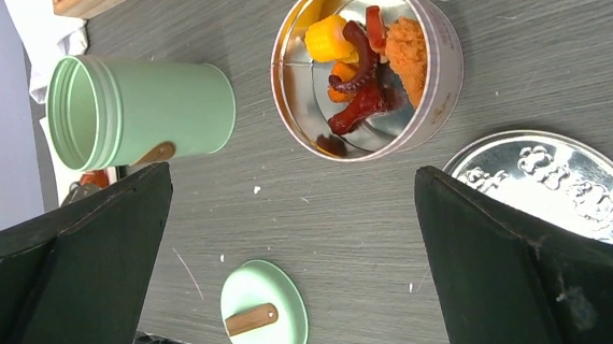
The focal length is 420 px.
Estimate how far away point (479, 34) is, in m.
0.307
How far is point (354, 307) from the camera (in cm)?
38.7
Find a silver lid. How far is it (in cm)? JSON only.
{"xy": [547, 175], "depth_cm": 28.2}
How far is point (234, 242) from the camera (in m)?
0.482
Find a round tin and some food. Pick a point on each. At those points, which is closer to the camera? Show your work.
Round tin: at (299, 79), depth ≈ 36.9 cm
Food: at (404, 49), depth ≈ 29.5 cm
Compare the depths: 29.5 < 36.9
Closer: food
